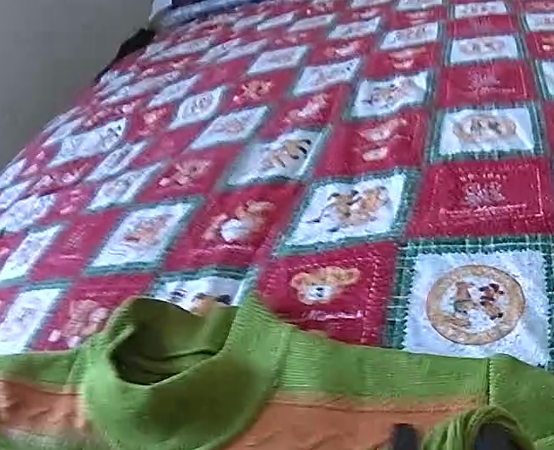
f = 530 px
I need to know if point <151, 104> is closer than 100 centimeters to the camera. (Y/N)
Y
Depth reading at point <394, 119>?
approximately 44.6 centimeters
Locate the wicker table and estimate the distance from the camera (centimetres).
The camera can't see the wicker table from here.
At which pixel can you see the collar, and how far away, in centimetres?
<153, 364>, 28.7 centimeters
